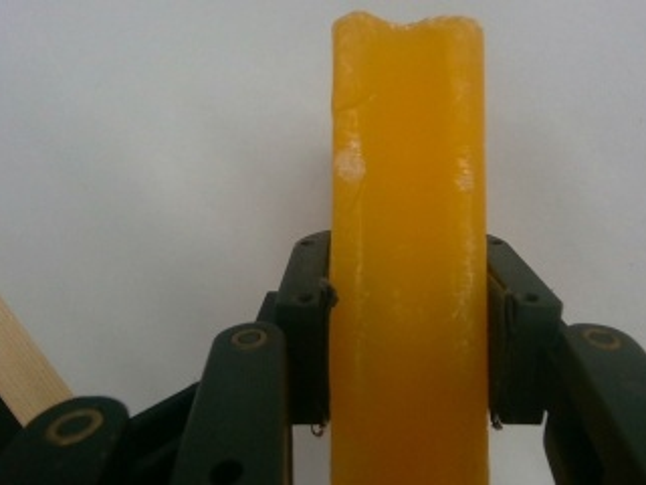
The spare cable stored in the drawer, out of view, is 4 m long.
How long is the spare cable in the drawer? The spare cable is 4 m long.
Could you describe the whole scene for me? A glossy orange bar with an uneven top edge stands upright between the two dark jaws of a gripper. Behind it is a plain, pale grey-white surface. A piece of light wood shows at the left edge.
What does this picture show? It shows a close-up of a shiny orange bar between the dark jaws of a gripper, against a pale background.
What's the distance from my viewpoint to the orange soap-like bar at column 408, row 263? Roughly 3.2 inches from the viewpoint.
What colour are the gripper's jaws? Dark grey or black
